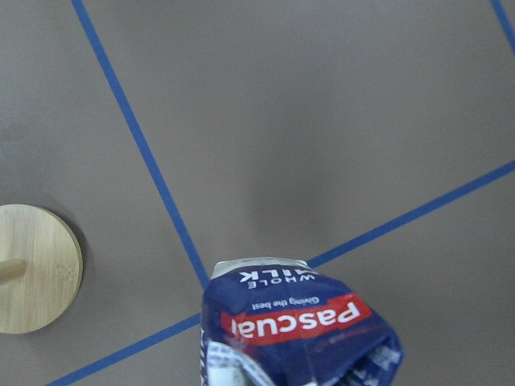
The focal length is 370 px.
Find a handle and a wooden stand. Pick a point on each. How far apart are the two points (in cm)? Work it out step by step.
Handle: at (11, 268), depth ≈ 35.4 cm
Wooden stand: at (40, 249), depth ≈ 37.5 cm
Offset in the image plane ≈ 2.2 cm
Depth offset = 37.5 − 35.4 = 2.1 cm
Total distance = √(offset in the image plane² + depth offset²) = √(2.2² + 2.1²) = 3.0 cm
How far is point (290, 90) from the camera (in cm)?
39.6
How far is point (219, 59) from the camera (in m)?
0.394
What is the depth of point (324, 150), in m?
0.398
